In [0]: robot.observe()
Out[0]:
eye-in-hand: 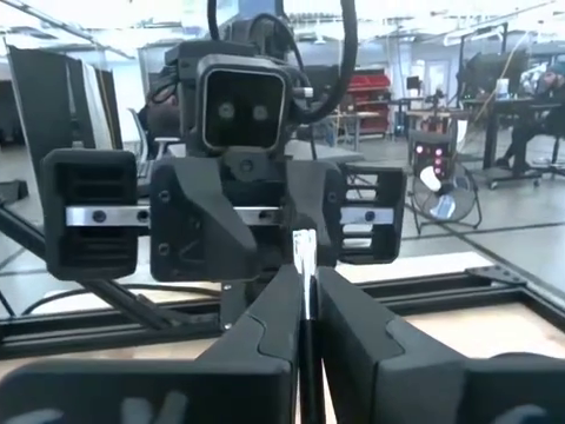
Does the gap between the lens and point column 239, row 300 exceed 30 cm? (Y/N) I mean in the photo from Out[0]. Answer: Y
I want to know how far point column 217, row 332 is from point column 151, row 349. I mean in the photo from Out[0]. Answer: About 8.4 cm apart.
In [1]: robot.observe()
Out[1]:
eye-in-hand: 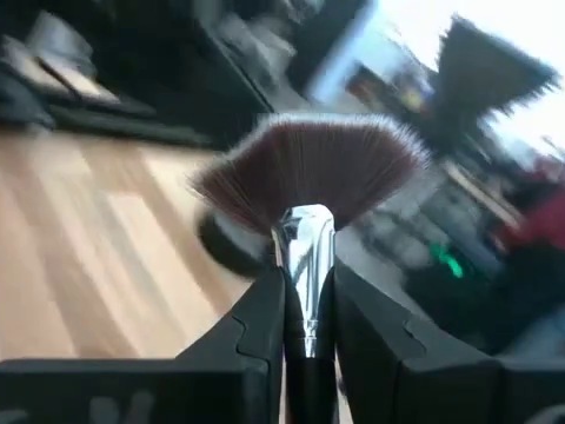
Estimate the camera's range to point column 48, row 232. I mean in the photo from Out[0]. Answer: The depth is 17.8 cm.
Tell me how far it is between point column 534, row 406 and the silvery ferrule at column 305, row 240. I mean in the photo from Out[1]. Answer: Best guess: 6.6 cm.
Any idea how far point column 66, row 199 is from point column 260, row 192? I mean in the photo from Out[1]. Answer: Roughly 31.4 cm.
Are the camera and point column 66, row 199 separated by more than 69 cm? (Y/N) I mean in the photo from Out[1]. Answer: N
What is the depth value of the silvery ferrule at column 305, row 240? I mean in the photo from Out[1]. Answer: I'd say 9.9 cm.
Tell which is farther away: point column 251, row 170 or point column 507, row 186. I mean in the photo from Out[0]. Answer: I think point column 507, row 186.
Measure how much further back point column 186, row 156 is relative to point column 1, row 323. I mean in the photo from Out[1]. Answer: About 32.2 cm further away.
